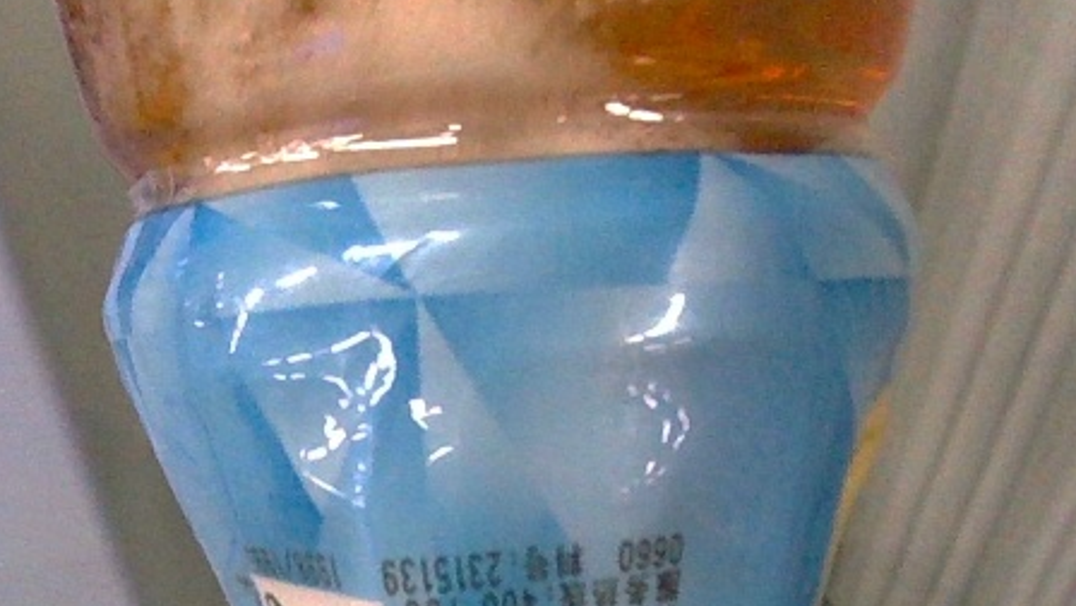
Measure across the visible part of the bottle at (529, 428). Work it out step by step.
Physical size ≈ 5.0 cm
Opposite edges: (147, 428), (856, 428)
Size in pixels = 856 − 147 = 709 px
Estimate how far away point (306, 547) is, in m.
0.064
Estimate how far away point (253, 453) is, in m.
0.064
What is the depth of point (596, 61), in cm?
6.2
